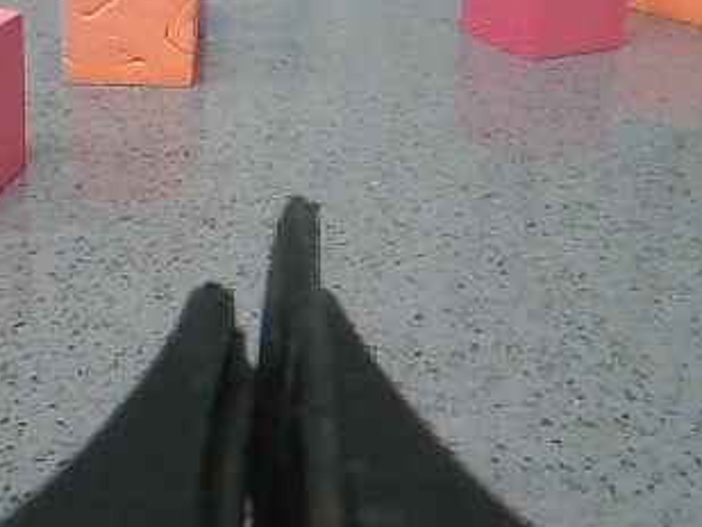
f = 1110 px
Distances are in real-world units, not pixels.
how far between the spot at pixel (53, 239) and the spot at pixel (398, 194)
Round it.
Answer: 0.12 m.
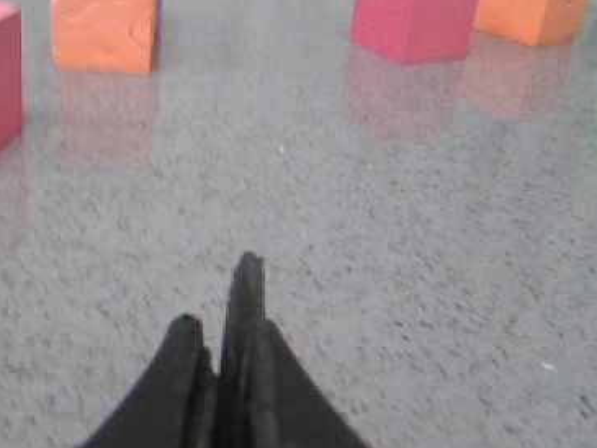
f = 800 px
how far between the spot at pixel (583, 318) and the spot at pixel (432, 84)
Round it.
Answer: 0.26 m.
